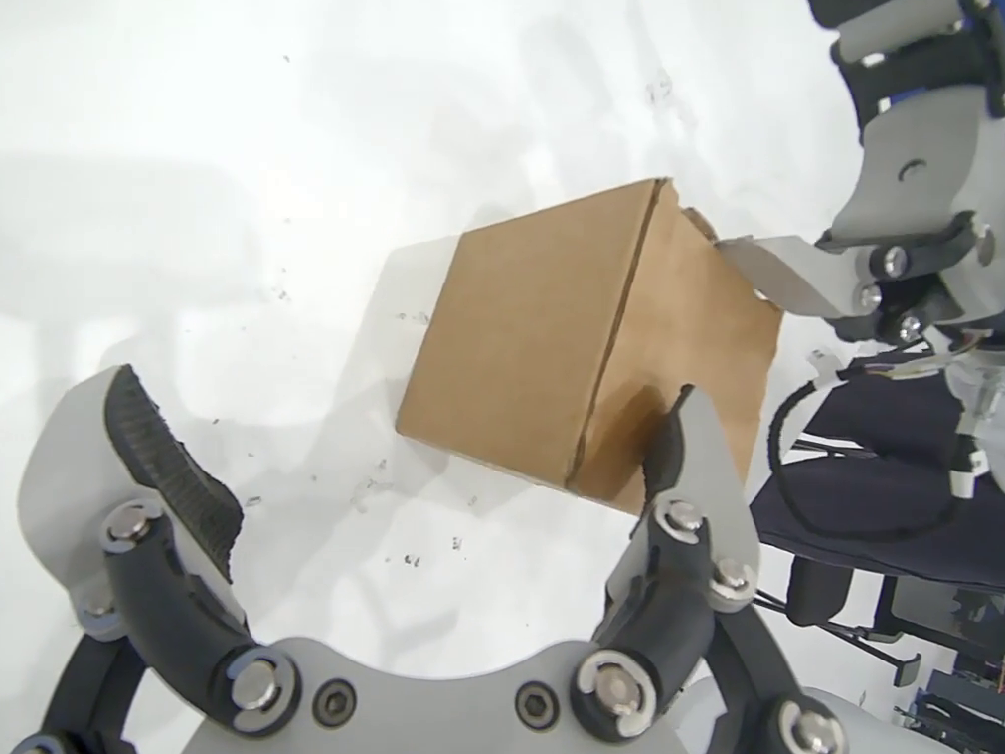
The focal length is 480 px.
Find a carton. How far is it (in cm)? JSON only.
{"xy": [569, 355], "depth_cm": 11.6}
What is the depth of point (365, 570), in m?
0.170
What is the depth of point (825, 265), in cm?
13.0
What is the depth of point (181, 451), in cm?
10.0
